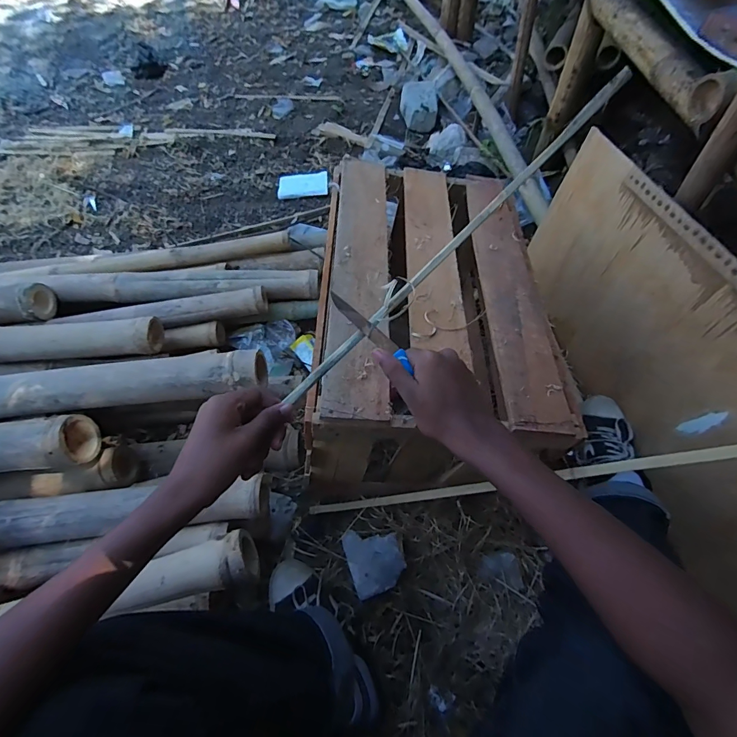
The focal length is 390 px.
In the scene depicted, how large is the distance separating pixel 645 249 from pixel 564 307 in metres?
0.230

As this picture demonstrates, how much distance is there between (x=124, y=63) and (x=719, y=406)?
9.387 feet

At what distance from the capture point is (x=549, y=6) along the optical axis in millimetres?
1614

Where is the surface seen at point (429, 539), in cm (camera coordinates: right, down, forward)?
(11.1, 31.4, 72.1)

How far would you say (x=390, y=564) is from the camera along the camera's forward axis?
2.276 ft

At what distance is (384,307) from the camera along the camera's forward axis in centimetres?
41.4

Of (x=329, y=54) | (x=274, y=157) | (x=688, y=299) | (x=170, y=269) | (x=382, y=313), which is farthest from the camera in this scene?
(x=329, y=54)

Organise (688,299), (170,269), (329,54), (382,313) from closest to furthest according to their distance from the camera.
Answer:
(382,313)
(688,299)
(170,269)
(329,54)

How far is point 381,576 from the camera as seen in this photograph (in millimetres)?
687

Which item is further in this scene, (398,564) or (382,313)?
(398,564)

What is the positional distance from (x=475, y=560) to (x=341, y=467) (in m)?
0.299

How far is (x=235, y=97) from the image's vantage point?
5.967 feet

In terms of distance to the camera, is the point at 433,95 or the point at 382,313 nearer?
the point at 382,313

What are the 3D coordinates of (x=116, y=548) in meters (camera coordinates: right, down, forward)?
(-0.193, 0.138, 0.302)

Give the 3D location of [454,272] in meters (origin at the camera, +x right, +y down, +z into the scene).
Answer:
(0.141, -0.157, 0.644)

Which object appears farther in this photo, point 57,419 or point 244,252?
point 244,252

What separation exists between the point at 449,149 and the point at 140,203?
112.5 centimetres

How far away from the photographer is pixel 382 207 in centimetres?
72.2

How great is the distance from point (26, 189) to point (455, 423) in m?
1.878

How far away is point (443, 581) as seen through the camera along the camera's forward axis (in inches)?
28.11

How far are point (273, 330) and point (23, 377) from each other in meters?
0.505

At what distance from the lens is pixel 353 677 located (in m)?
0.545

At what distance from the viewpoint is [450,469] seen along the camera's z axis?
734 millimetres
